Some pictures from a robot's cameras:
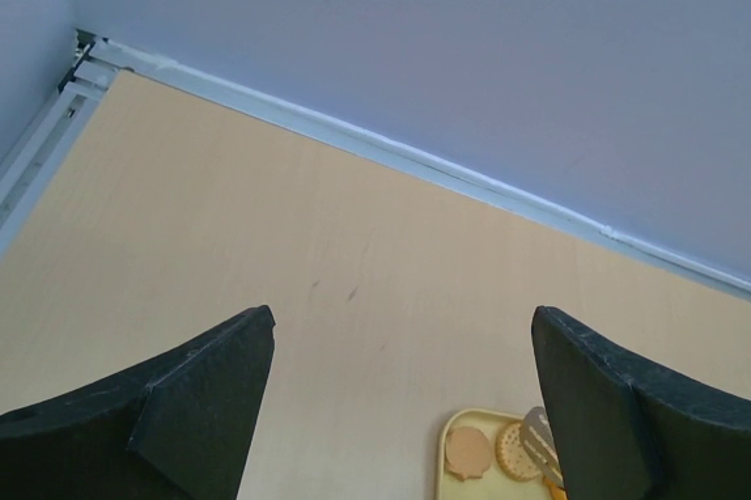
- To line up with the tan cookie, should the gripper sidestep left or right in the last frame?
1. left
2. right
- 2
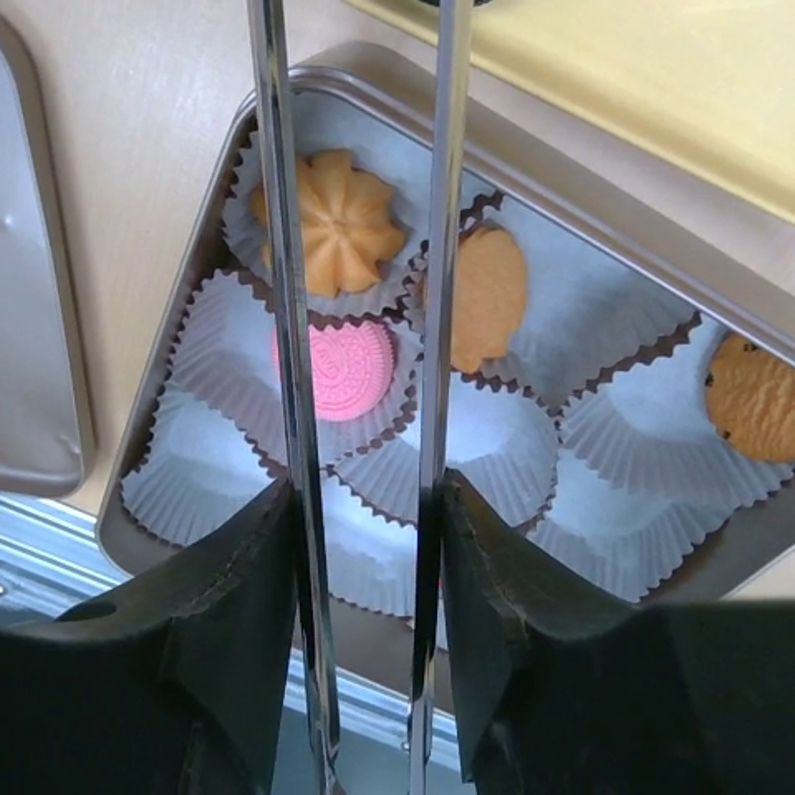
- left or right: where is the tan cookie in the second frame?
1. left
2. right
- 2
